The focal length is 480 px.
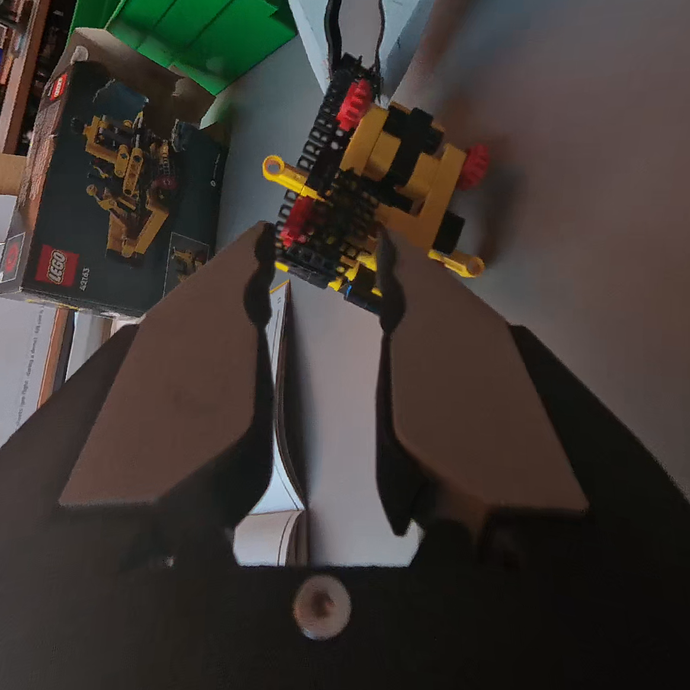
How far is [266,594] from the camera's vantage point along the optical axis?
0.181 feet

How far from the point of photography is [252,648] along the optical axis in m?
0.05

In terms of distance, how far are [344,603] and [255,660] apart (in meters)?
0.01

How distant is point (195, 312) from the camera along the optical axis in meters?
0.10

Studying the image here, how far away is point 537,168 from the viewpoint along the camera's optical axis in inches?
6.48

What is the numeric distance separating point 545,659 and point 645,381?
10.9 centimetres

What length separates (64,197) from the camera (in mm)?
259

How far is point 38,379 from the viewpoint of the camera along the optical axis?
32.0 centimetres

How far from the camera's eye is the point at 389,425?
7.7cm

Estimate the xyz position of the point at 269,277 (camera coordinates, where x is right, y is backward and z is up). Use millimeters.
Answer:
(-19, -118, 18)

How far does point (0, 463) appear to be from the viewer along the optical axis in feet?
0.23

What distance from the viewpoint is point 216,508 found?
0.240 feet

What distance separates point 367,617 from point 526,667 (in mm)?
15

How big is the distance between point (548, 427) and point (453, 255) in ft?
0.34

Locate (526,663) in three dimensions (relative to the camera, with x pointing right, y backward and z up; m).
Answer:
(0.017, -0.052, -0.030)

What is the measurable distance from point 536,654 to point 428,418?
0.03 meters

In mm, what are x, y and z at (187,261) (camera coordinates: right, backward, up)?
(-111, -326, 62)
